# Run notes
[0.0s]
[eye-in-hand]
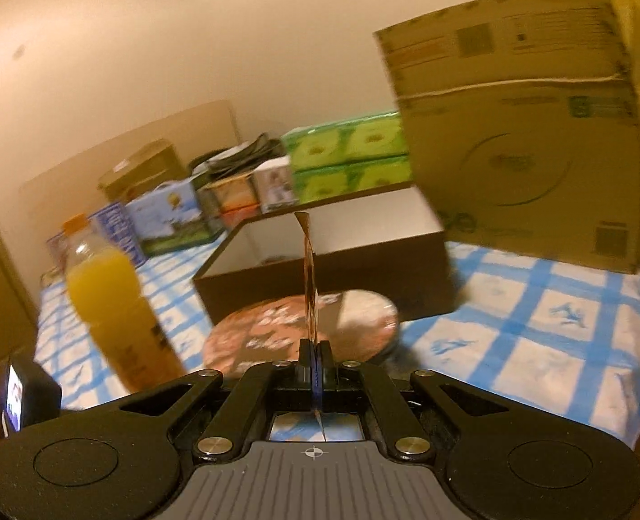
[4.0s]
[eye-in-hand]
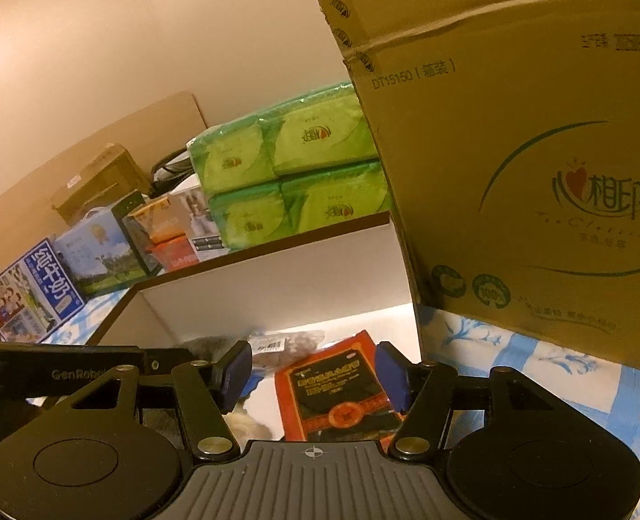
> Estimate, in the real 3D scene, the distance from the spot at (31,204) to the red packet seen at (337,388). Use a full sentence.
The distance from the spot at (31,204) to the red packet seen at (337,388) is 165.5 cm.
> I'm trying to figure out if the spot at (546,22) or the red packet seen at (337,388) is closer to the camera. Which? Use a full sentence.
Of the spot at (546,22) and the red packet seen at (337,388), the shallower in depth is the spot at (546,22).
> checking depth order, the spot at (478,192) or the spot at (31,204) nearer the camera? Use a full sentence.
Measured from the camera, the closer of the spot at (478,192) and the spot at (31,204) is the spot at (478,192).
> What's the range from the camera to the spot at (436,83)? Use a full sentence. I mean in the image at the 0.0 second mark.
The spot at (436,83) lies at roughly 45.1 cm from the camera.
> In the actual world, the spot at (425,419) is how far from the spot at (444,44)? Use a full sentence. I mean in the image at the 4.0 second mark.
A straight line from the spot at (425,419) to the spot at (444,44) would be 21.9 cm long.
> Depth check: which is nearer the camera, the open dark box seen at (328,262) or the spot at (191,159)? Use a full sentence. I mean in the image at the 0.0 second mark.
Out of the open dark box seen at (328,262) and the spot at (191,159), closest to the camera is the open dark box seen at (328,262).
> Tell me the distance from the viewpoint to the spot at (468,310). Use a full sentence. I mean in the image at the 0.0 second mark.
By my estimate, the spot at (468,310) is 41.1 cm from the camera.
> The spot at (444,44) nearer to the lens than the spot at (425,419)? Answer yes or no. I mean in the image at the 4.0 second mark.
No
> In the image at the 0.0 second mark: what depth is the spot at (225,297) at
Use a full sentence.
The distance between the lens and the spot at (225,297) is 44.3 cm.
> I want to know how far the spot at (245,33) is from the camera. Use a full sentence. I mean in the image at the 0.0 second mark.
The spot at (245,33) appears at a camera distance of 149.9 cm.
